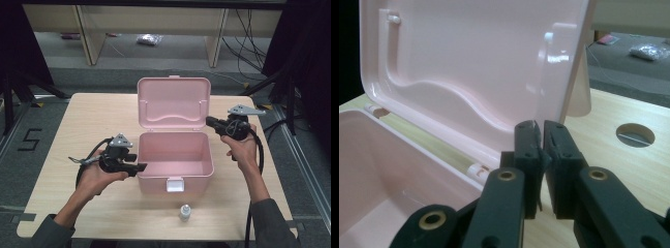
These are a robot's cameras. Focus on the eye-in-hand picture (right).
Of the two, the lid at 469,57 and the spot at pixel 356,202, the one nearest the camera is the lid at 469,57.
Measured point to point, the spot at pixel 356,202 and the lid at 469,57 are 210 mm apart.
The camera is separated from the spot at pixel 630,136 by 315 mm.
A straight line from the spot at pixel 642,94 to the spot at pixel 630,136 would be 1278 mm long.
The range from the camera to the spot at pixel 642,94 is 1368 mm.
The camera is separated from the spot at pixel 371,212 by 277 mm.
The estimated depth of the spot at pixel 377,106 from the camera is 244 mm.
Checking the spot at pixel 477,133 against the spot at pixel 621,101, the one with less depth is the spot at pixel 477,133.
